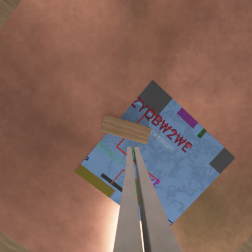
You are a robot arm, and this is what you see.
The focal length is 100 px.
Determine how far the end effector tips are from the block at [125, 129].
9.3 cm.
